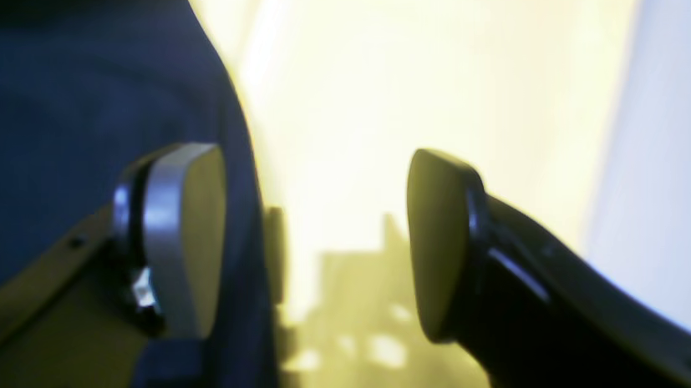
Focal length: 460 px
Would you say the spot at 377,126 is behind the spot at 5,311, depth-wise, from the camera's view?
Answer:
Yes
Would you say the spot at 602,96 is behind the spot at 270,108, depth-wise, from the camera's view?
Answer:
Yes
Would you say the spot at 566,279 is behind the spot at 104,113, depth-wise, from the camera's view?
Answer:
No
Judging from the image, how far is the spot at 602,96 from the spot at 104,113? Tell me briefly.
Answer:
Around 280 mm, point to point.
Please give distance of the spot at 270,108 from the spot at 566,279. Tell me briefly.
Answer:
Around 178 mm, point to point.
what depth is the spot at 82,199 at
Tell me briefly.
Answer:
Somewhere near 194 mm.
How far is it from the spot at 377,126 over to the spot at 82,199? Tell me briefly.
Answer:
Around 145 mm, point to point.
